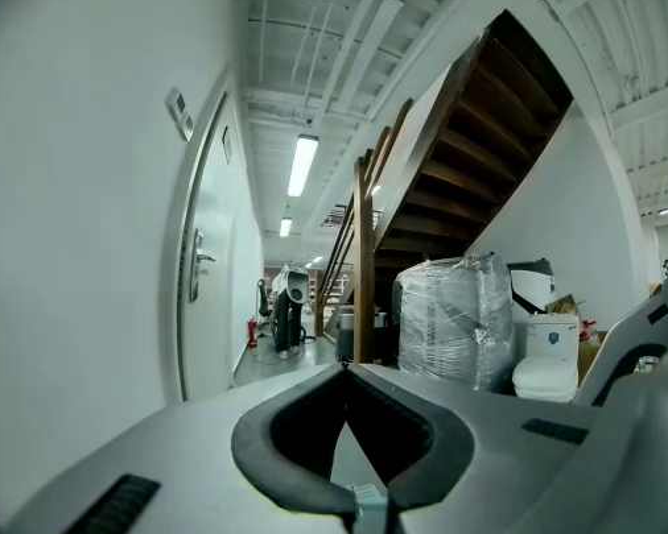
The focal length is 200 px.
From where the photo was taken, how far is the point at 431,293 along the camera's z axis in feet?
4.866

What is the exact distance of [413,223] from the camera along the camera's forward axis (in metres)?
2.374

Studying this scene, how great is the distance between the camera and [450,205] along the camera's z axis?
86.77 inches

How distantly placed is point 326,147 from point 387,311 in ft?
8.846

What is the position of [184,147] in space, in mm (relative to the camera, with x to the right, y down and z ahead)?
(-816, -646, 847)

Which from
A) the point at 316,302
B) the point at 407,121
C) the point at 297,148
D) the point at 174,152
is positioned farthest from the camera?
the point at 316,302

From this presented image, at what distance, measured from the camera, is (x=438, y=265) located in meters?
1.461

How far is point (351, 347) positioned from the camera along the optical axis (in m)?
2.712

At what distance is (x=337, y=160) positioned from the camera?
121.37 inches

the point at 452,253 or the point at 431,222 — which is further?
the point at 452,253

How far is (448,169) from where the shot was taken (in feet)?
6.086

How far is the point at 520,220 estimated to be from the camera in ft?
6.315

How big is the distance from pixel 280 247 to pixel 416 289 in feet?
10.189

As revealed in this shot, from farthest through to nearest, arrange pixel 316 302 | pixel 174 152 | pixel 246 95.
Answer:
1. pixel 316 302
2. pixel 246 95
3. pixel 174 152

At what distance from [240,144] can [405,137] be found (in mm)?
1936

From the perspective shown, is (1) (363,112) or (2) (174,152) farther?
(1) (363,112)

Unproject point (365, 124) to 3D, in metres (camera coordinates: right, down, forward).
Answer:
(0.361, -1.746, 2.113)

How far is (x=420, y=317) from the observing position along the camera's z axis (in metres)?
1.554

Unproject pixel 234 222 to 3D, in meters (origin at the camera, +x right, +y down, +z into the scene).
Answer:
(-1.216, -0.546, 2.277)

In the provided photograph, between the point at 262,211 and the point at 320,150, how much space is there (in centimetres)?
207.6

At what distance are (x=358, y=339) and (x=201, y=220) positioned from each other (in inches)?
83.05

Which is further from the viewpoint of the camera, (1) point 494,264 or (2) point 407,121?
(2) point 407,121

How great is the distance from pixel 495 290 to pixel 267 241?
152.34 inches
